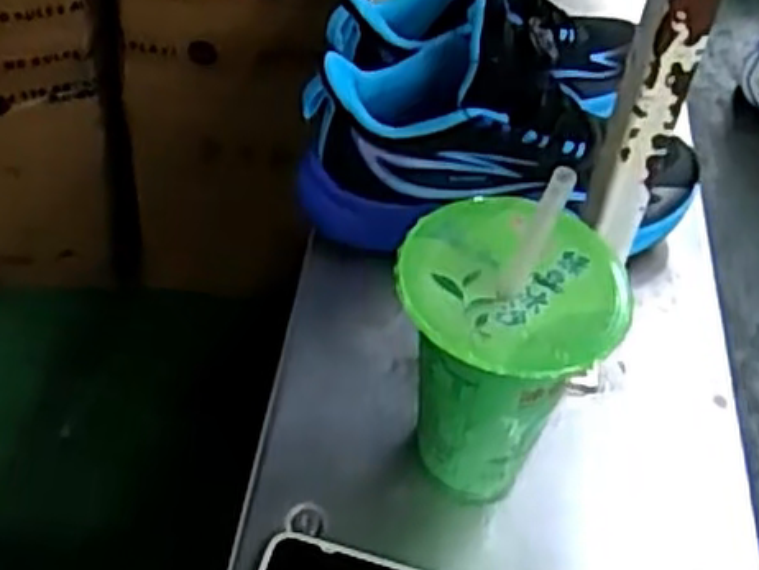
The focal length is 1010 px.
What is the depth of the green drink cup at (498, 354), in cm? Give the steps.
Edges: (494, 197), (494, 502)
Actual size ≈ 13.9 cm
Apparent size = 502 - 197 = 305 px
Depth = focal length * actual size / apparent size = 1010 * 13.9 / 305 = 46.0 cm
